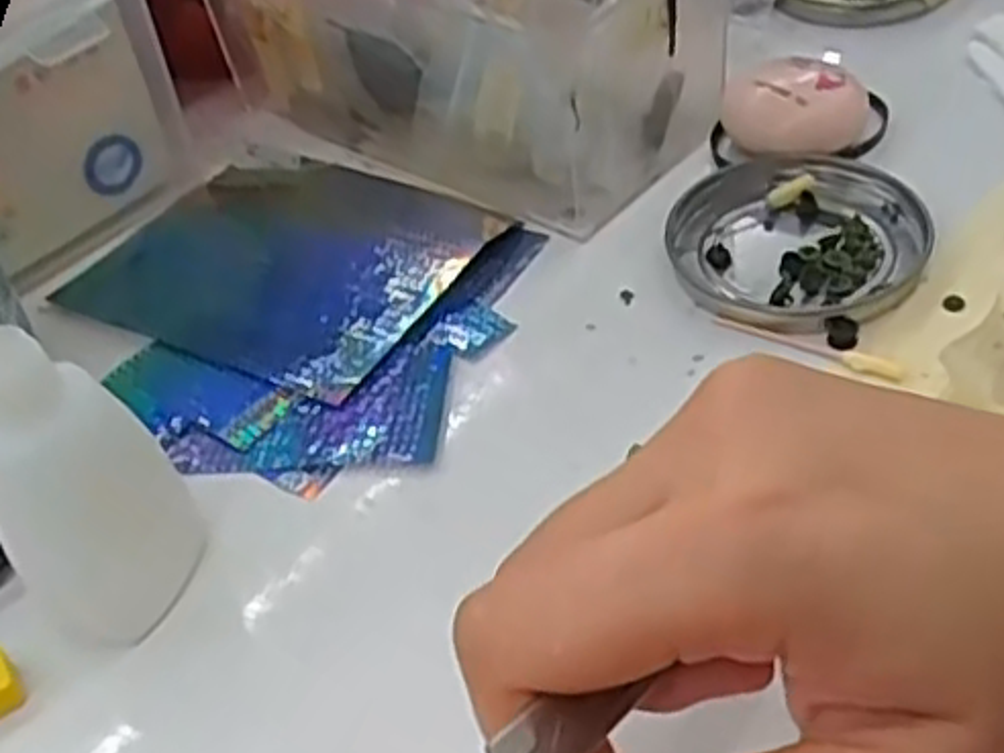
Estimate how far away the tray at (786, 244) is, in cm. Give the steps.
Opposite edges: (664, 241), (934, 241)
Real size ≈ 8.5 cm
Size in the image = 934 - 664 = 270 px
Focal length ≈ 1190 px
Depth = focal length · real size / size in the image = 1190 · 8.5 / 270 = 37.5 cm
